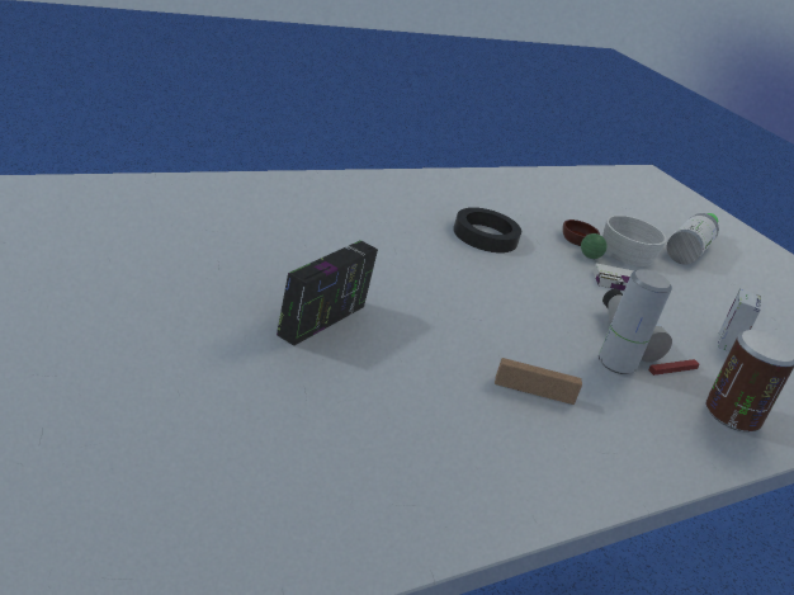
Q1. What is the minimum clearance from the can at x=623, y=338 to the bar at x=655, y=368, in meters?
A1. 0.018

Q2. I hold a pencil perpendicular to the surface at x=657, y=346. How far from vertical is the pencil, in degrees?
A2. 90

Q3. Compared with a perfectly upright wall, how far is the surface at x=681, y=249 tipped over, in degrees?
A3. 0

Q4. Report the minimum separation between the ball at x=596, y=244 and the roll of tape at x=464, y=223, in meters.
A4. 0.103

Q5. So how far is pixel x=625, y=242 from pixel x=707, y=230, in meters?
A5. 0.184

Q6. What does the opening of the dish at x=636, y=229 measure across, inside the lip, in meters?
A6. 0.095

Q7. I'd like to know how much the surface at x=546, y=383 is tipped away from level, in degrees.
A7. 89

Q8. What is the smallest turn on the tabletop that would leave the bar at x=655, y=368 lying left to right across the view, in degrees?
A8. 27

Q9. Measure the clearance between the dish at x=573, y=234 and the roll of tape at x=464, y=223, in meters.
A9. 0.092

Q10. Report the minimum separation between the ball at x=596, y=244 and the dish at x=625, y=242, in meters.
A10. 0.020

